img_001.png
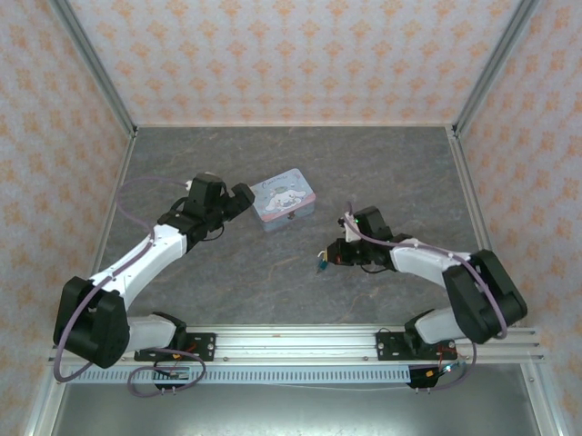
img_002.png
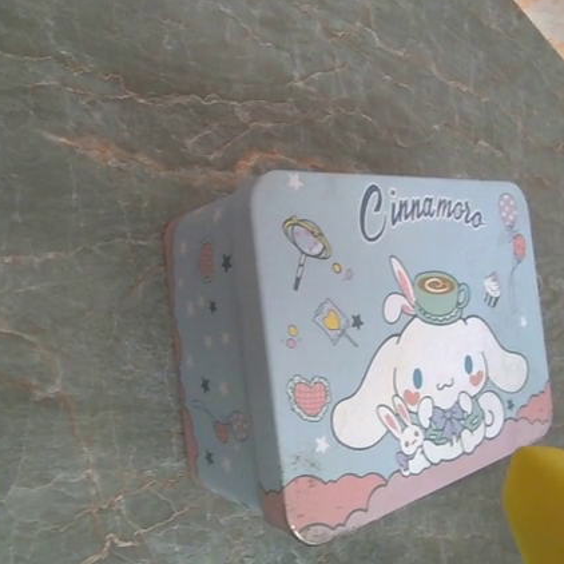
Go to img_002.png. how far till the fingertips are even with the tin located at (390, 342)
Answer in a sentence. The gripper's remaining advance to be level with the tin located at (390, 342) is 10.3 cm.
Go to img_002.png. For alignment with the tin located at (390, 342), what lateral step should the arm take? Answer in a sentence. The left/right displacement of the tin located at (390, 342) relative to the tool tip is 5.7 cm to the right.
